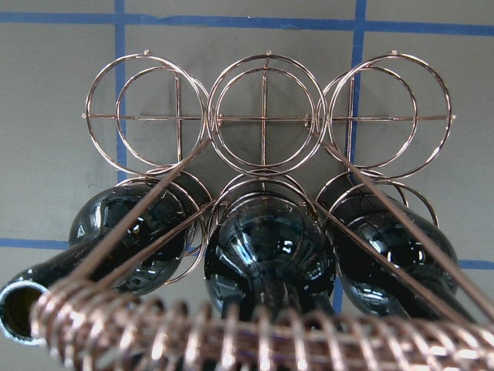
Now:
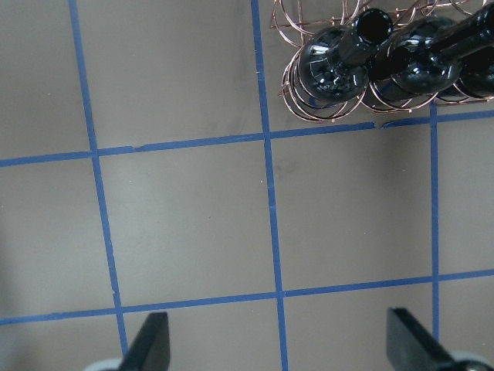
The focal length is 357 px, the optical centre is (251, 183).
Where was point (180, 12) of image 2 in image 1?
[25, 82]
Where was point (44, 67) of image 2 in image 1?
out of view
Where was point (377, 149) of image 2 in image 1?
hidden
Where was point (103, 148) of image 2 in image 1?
out of view
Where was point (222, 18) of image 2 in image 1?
[78, 97]
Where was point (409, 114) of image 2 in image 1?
hidden
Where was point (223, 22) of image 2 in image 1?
[79, 101]
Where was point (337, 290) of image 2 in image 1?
out of view
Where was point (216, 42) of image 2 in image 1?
[68, 126]
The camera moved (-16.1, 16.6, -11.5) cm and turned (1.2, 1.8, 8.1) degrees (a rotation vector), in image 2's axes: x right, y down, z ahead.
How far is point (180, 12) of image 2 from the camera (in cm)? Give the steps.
Same point in image 1: (25, 82)
Lens distortion: small
With the camera's turn undone = (25, 82) rotated by (-1.2, -1.8, -8.1) degrees = (-2, 122)
Disparity in x = -2 - 180 = -182 px
Pixels from centre = -2 - 251 = -253 px
Depth = (focal length × move right - pixels from centre × move ahead) / disparity = (357 × (-16.1) - (-253) × (-11.5)) / (-182) = (-5747.7 - 2909.5) / (-182) = -8657.2 / (-182) = 47.6 cm
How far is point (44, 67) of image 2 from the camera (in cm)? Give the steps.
Same point in image 1: out of view, so can't triangulate
Depth ≈ 48.3 cm
